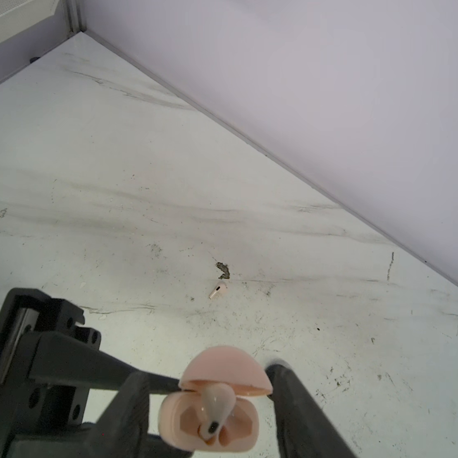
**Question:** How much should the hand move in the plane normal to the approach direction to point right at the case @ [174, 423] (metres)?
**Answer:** left: 0.016, down: 0.035

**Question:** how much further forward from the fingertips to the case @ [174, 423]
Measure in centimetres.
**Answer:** 0.9

